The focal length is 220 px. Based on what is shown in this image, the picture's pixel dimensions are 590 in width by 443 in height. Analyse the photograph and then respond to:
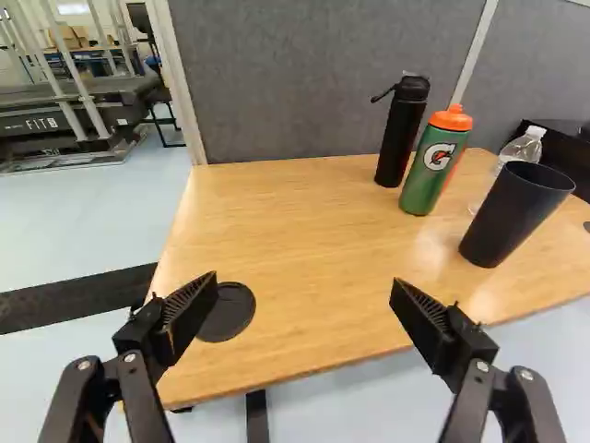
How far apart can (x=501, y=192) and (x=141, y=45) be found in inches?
260.63

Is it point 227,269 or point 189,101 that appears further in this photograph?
point 189,101

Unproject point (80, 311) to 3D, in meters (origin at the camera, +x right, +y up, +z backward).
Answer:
(-1.070, -0.390, -1.031)

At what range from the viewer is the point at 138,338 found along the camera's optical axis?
105 millimetres

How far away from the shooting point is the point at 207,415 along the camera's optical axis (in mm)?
752

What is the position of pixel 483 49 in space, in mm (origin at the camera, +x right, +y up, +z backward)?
(569, 570, -669)

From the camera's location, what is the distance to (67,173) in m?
2.12

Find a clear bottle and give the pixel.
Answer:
(525, 149)

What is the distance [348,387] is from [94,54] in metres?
6.55

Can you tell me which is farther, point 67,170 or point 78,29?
point 78,29

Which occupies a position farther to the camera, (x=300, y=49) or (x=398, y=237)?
(x=300, y=49)

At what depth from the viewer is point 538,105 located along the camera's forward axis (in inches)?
33.09

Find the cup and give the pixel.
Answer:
(513, 217)

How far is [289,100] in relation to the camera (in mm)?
640

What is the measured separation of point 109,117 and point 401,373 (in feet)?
9.71

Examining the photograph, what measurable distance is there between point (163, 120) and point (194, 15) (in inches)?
129.07

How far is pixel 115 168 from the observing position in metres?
2.21

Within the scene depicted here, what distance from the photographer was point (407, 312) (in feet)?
0.51

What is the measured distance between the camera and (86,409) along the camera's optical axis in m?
0.08
